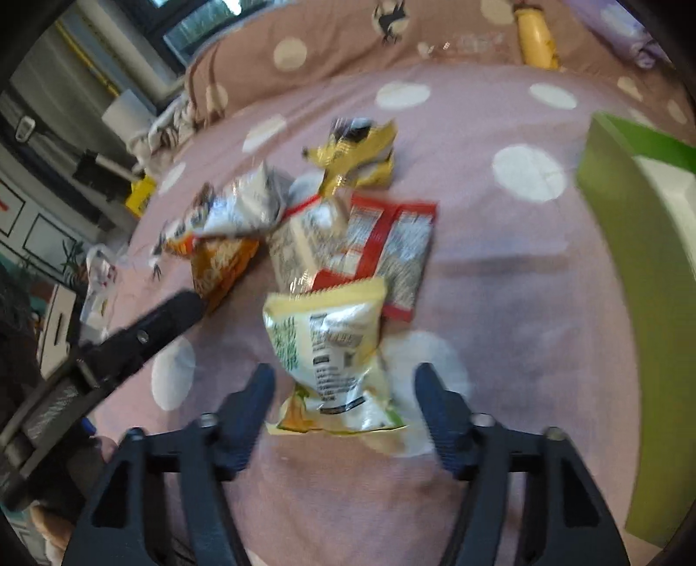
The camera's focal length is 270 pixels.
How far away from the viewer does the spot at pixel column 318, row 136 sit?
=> Around 10.4 inches.
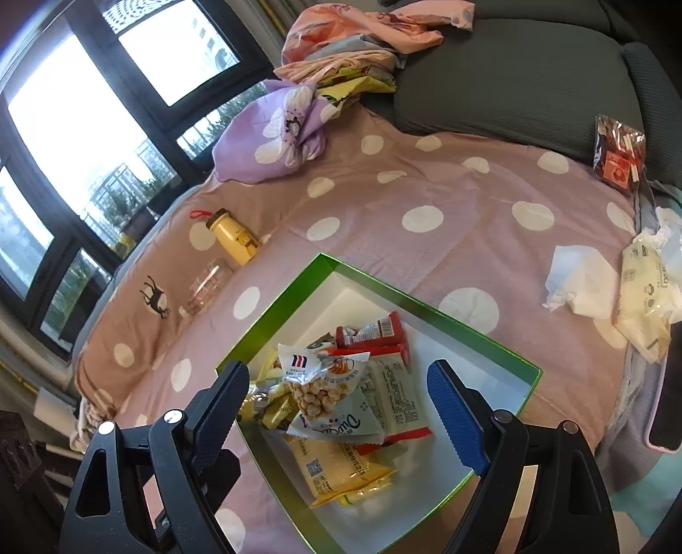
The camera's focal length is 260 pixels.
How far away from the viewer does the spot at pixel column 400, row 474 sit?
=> Around 7.5 inches.
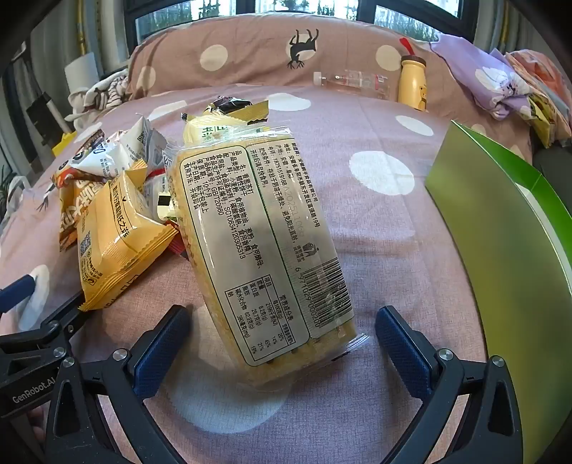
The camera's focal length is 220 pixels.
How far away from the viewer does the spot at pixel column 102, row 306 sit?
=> Around 3.7 inches.
